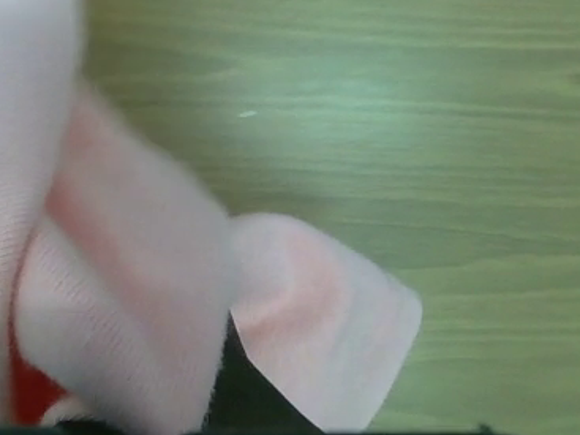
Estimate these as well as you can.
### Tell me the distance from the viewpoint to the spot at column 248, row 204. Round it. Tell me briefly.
Maybe 10 inches.

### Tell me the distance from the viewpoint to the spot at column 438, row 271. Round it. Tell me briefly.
Maybe 11 inches.

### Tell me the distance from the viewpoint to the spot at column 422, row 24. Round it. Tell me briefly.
Maybe 11 inches.

